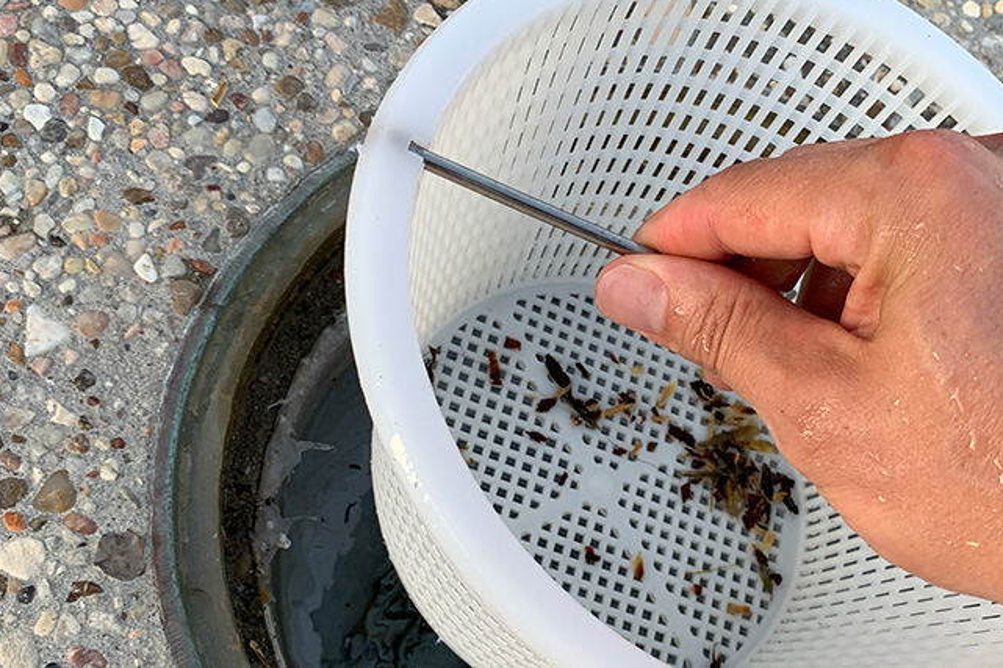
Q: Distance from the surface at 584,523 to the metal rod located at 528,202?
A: 15.1 centimetres
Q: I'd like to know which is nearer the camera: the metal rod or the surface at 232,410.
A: the metal rod
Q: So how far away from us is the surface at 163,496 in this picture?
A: 43.1 centimetres
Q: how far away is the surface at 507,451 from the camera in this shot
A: 47.1 centimetres
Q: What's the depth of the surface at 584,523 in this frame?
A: 47.0 centimetres
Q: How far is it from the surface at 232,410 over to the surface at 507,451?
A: 9.6 centimetres
